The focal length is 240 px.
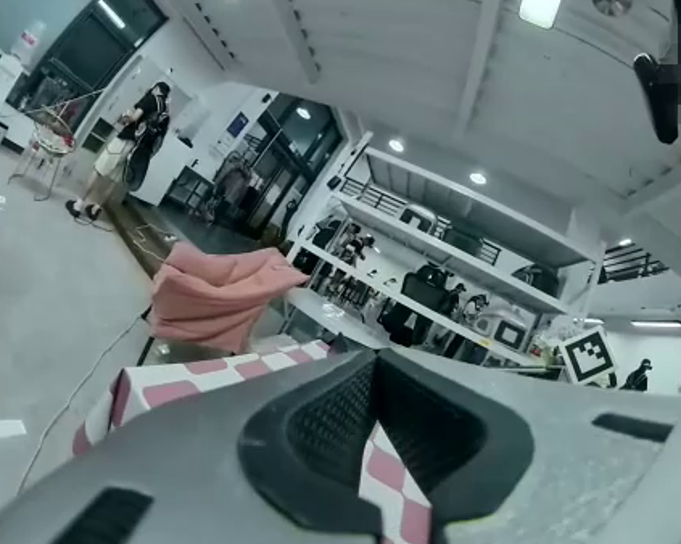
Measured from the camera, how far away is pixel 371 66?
6.540 ft

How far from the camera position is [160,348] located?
1372 mm

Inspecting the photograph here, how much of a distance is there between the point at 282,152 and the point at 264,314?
479.7 cm

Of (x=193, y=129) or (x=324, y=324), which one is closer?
(x=324, y=324)

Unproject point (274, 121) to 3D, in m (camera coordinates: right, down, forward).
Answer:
(-1.652, -3.483, 5.026)

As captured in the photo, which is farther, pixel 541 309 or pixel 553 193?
pixel 553 193

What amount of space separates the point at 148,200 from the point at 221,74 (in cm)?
238.8

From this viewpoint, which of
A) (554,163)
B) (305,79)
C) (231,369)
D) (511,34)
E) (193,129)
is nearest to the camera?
(231,369)

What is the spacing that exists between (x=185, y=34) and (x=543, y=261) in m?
5.321

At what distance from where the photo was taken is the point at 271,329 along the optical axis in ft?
7.369

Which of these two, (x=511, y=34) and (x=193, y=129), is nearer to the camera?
(x=511, y=34)

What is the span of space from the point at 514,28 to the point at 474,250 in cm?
162.8

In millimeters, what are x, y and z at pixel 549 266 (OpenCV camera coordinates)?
(1827, 15, 1701)

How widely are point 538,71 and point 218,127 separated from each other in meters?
4.757

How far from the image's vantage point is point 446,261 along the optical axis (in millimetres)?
1870

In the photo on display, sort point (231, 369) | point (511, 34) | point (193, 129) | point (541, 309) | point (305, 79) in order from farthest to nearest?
point (193, 129) → point (305, 79) → point (541, 309) → point (511, 34) → point (231, 369)

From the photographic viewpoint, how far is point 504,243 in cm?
185.2

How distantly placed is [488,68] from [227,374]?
7.906 feet

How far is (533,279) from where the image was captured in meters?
1.448

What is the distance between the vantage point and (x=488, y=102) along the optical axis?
5.324ft

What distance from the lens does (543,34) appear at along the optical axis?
2.551ft

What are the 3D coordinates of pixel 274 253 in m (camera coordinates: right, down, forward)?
(-0.483, -0.128, 1.770)

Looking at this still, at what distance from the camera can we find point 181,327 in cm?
114.8
